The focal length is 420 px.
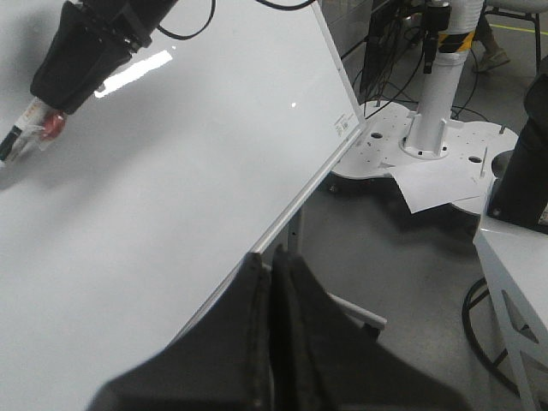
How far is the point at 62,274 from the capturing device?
37.3 cm

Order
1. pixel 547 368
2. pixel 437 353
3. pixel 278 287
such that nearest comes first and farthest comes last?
1. pixel 278 287
2. pixel 547 368
3. pixel 437 353

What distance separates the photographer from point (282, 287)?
0.105 meters

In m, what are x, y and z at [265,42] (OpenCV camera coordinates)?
(-0.014, -0.207, 0.606)

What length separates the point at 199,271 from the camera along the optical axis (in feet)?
1.582

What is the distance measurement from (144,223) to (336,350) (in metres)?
0.391

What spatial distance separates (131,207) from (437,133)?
1.896m

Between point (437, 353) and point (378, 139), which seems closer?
point (437, 353)

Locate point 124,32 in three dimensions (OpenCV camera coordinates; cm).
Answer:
(-11.6, -11.9, 32.6)

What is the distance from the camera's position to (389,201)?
1985 millimetres

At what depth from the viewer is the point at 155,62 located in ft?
1.519

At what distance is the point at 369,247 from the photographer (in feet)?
5.688

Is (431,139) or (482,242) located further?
(431,139)

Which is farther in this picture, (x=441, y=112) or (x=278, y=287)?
(x=441, y=112)

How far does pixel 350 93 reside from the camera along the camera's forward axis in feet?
2.728

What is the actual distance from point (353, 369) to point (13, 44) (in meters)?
0.414

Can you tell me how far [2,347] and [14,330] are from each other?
0.014 meters

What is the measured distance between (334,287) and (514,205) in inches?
44.43

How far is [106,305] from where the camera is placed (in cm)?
39.8

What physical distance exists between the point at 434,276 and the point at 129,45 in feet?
5.069

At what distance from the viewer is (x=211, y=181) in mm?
507

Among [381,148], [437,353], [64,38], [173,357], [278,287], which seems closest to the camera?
[173,357]

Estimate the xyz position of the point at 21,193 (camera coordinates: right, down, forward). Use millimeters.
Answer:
(-214, 6, 359)
